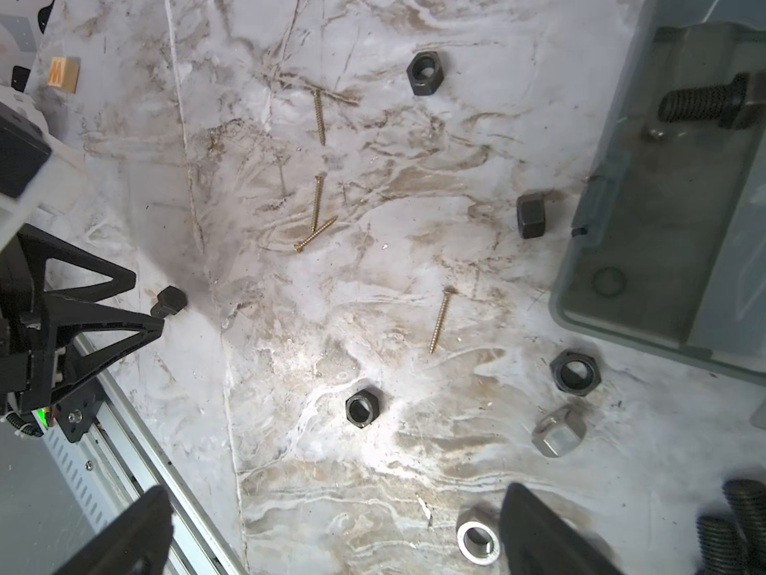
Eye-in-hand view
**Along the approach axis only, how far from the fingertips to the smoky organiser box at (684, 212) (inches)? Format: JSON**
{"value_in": 4.4}

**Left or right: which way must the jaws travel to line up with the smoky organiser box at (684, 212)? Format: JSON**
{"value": "right"}

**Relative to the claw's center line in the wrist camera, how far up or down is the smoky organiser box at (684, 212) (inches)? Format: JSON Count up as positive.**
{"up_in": 1.9}

